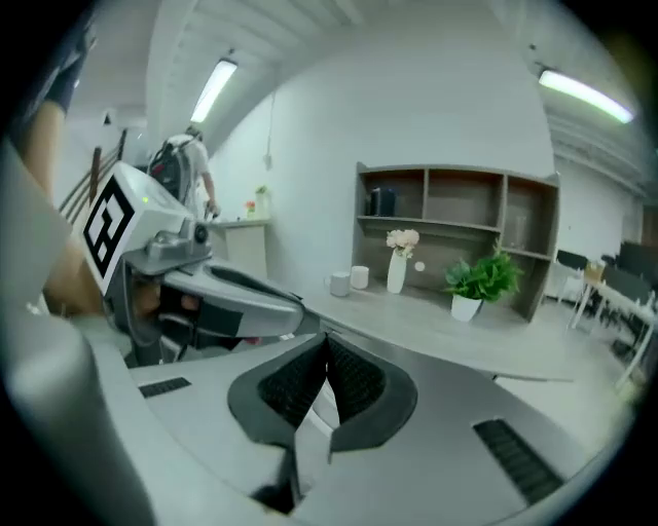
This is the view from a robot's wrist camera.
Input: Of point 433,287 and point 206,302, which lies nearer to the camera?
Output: Pretty sure it's point 206,302.
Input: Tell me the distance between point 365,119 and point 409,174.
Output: Straight line: 18.5 inches.
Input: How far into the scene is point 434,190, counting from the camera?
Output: Point 434,190 sits about 23.7 inches away.
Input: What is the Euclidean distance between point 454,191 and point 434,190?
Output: Straight line: 3.7 inches.
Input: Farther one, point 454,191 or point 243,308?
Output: Point 454,191 is the farther one.
